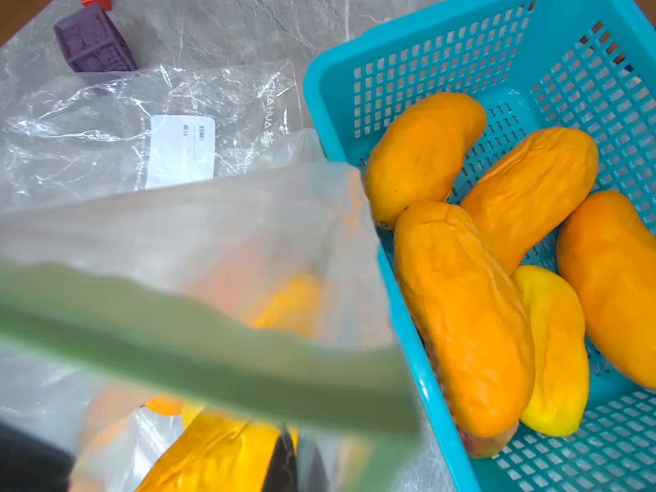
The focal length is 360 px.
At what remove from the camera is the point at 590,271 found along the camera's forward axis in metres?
0.310

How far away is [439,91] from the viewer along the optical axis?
36.5 centimetres

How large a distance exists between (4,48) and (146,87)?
215 mm

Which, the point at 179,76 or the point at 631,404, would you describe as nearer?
the point at 631,404

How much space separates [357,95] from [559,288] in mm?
225

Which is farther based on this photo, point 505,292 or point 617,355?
point 617,355

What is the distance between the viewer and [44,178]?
0.374 m

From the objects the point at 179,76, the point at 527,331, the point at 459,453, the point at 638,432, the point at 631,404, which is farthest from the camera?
the point at 179,76

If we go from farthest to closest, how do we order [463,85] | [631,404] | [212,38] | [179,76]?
[212,38]
[179,76]
[463,85]
[631,404]

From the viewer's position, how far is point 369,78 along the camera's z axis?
0.320m

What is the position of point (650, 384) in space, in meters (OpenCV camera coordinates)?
(0.234, 0.094, 0.289)

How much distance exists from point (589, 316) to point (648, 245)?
66 mm

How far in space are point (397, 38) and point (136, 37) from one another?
0.325 metres

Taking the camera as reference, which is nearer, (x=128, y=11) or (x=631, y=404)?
(x=631, y=404)

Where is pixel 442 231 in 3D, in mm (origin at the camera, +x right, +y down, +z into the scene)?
(78, -9, 261)

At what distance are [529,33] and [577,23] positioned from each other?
0.113ft

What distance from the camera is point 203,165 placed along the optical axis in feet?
1.250

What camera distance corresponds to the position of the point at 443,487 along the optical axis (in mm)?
317

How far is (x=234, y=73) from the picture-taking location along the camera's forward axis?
0.404 metres

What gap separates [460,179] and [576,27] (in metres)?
0.145

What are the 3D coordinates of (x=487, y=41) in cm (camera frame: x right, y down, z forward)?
(14.0, -16.9, 33.9)

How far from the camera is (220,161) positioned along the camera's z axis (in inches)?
15.11

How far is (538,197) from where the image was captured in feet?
1.027
